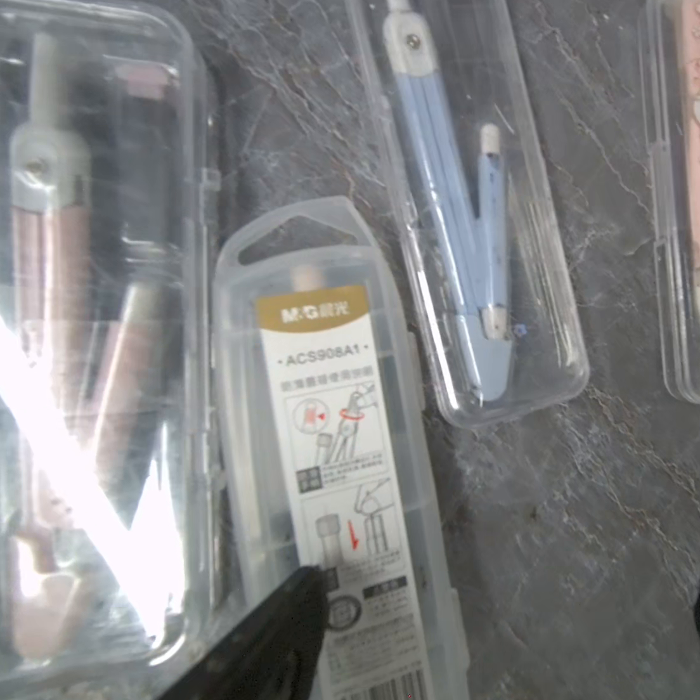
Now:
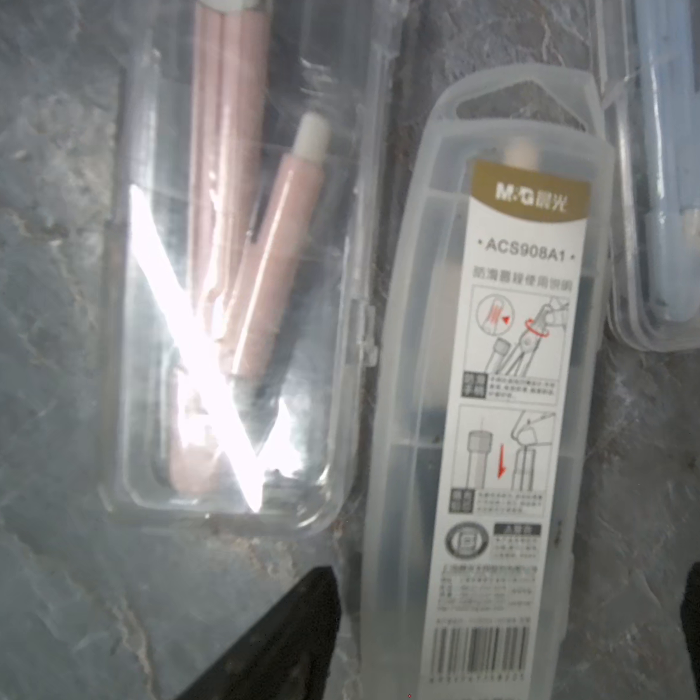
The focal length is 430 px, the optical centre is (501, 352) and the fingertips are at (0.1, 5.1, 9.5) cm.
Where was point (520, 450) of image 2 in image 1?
[367, 520]
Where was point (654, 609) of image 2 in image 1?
[522, 653]
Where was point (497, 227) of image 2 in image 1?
[292, 345]
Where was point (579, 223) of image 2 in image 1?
[364, 318]
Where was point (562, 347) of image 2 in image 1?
[378, 421]
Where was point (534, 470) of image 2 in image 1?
[385, 531]
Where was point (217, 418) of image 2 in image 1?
[61, 575]
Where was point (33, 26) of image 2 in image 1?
out of view
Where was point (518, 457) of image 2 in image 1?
[367, 526]
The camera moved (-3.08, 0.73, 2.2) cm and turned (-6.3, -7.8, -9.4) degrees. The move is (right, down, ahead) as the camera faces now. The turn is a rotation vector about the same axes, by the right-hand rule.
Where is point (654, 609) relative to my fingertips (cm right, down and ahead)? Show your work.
Same point in image 1: (522, 653)
Lens distortion: small
Corrected for the turn = (522, 653) rotated by (6.3, 7.8, 9.4) degrees = (535, 594)
Shift in x = 535 − 654 = -119 px
Pixels from centre = 535 − 501 = 34 px
Depth = (focal length × move right − pixels from centre × move ahead) / shift = (430 × (-3.08) − 34 × 2.2) / (-119) = (-1324.4 − 74.8) / (-119) = -1399.2 / (-119) = 11.8 cm
Right of the camera ≈ 4.1 cm
Down from the camera ≈ 6.6 cm
From the fingertips = (right, down, depth) − fingertips = (4.1, 6.6, 11.8) − (0.1, 5.1, 9.5) = (4.0, 1.5, 2.3) cm
Between the fingers? no
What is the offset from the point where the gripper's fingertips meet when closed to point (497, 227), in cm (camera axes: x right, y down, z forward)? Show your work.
Same point in image 1: (292, 345)
Lens distortion: small
Corrected for the turn = (292, 345) rotated by (6.3, 7.8, 9.4) degrees = (366, 271)
Shift in x = 366 − 497 = -131 px
Pixels from centre = 366 − 501 = -135 px
Depth = (focal length × move right − pixels from centre × move ahead) / shift = (430 × (-3.08) − (-135) × 2.2) / (-131) = (-1324.4 − (-297)) / (-131) = -1027.4 / (-131) = 7.8 cm
Right of the camera ≈ -0.1 cm
Down from the camera ≈ -2.1 cm
From the fingertips = (right, down, depth) − fingertips = (-0.1, -2.1, 7.8) − (0.1, 5.1, 9.5) = (-0.2, -7.2, -1.7) cm
Between the fingers? no
